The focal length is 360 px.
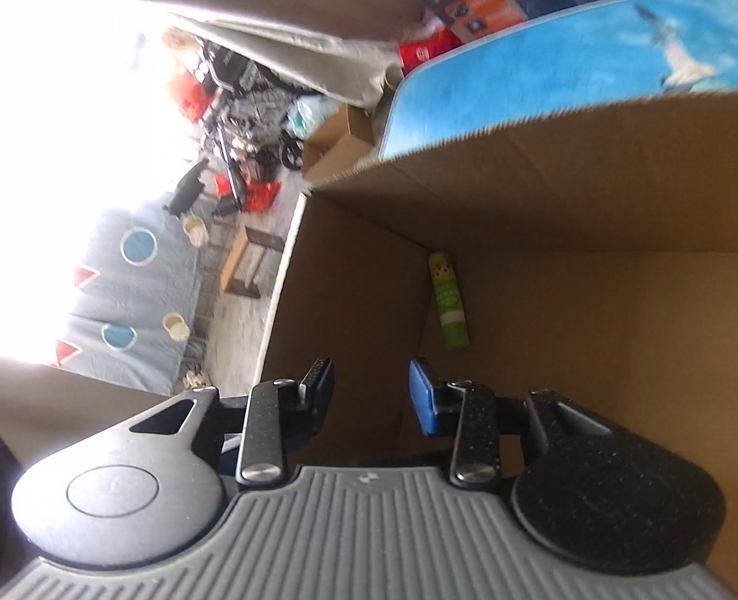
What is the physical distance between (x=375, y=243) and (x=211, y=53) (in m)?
1.54

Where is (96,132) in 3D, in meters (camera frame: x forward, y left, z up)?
(1.541, 1.624, 0.964)

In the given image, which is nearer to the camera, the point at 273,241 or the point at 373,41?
the point at 373,41

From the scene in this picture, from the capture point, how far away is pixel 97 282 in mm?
1760

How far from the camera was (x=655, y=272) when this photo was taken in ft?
0.50

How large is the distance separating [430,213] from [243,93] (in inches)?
61.31

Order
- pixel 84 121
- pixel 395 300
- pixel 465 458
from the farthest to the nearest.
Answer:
pixel 84 121
pixel 395 300
pixel 465 458

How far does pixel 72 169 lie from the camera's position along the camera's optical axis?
1520 mm

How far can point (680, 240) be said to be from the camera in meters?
0.13

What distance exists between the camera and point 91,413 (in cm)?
78.9

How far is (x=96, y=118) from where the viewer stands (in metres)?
1.51

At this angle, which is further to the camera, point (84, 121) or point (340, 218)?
point (84, 121)

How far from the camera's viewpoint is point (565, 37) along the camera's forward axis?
208 millimetres

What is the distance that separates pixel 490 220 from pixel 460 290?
74 mm

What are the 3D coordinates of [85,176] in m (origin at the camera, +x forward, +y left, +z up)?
(1.583, 1.681, 0.699)

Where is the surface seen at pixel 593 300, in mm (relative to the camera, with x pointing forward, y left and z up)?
(180, -127, -2)

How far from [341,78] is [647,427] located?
1354 millimetres

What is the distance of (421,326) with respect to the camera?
0.25m

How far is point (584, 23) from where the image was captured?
0.635 feet

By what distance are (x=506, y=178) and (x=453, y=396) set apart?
95 millimetres

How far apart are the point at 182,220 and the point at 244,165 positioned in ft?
2.05

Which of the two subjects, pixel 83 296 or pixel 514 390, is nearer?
pixel 514 390

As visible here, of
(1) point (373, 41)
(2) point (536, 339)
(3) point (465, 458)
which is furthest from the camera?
(1) point (373, 41)
